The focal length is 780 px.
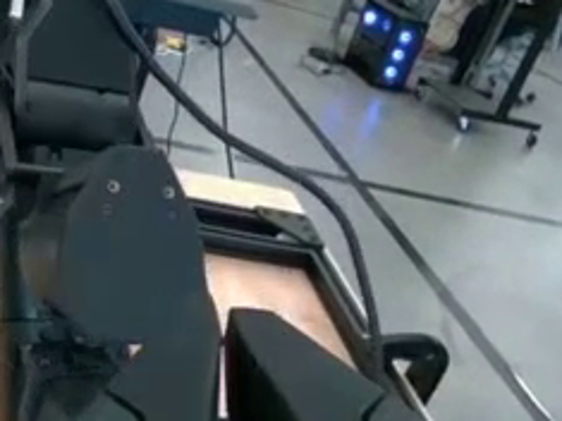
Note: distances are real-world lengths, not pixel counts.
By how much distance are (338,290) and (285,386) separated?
0.68 m

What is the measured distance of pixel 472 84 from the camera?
5197mm

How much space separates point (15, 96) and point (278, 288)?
0.43 metres

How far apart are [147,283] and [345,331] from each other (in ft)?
1.43

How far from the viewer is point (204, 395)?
74mm

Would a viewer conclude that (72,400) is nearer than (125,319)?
No

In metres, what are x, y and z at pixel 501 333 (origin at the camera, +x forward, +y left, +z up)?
(2.800, -0.725, -0.416)

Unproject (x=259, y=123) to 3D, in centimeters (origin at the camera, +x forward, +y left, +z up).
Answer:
(374.3, 11.7, 41.7)

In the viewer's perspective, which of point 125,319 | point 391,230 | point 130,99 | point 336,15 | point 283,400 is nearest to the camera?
point 283,400

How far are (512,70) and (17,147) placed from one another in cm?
510.0

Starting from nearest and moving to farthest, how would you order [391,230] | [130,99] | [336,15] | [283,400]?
[283,400], [130,99], [391,230], [336,15]

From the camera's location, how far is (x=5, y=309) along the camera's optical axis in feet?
1.15

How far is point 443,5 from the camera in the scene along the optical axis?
4940 mm

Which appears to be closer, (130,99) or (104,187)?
(104,187)

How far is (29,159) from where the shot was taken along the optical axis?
336 millimetres

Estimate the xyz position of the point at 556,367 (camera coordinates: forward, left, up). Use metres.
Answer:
(2.722, -0.875, -0.509)

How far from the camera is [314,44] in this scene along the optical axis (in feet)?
17.40

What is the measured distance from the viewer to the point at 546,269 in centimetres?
345.2

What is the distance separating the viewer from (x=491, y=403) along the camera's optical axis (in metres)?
2.38

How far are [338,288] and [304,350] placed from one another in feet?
2.19

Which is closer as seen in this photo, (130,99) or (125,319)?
(125,319)

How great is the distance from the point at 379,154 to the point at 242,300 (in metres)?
3.39

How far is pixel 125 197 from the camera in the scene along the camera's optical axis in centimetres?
29.0
